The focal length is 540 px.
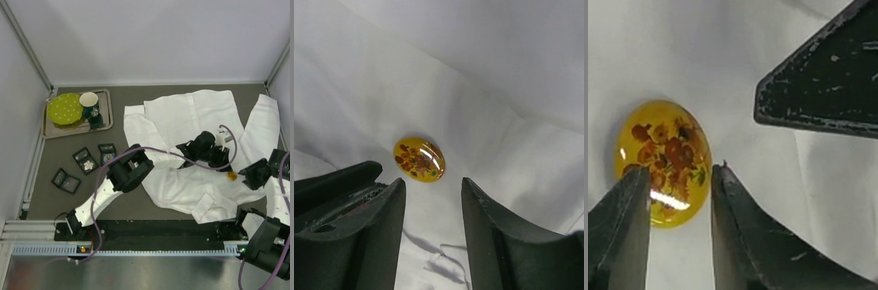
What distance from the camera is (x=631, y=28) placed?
17.8 centimetres

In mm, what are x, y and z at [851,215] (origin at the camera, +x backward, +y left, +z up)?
(-235, -49, -29)

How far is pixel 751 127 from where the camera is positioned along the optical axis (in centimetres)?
21.0

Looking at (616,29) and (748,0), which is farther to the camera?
(748,0)

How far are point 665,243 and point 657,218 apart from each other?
11 mm

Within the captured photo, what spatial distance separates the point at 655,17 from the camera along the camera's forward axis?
0.185m

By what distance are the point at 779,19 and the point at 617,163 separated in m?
0.103

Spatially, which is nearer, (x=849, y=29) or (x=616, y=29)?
(x=849, y=29)

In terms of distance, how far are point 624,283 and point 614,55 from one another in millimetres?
109

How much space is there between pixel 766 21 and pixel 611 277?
0.542 ft

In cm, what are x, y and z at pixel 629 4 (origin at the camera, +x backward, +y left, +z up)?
(-17.9, 3.6, 4.8)

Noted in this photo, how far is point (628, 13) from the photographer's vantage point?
178 millimetres

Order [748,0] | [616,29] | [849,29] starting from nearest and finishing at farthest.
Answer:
[849,29]
[616,29]
[748,0]

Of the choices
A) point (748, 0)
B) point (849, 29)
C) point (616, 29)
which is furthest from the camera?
point (748, 0)

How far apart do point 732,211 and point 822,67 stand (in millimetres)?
58

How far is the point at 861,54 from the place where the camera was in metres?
0.145

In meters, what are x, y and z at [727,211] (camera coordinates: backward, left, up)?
(-0.112, 0.002, -0.014)

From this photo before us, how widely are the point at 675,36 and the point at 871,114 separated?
0.079 m

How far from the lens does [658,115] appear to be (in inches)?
7.01

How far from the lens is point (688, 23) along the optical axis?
0.194 m

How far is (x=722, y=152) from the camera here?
0.200 meters

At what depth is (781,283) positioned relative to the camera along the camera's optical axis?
0.250 feet
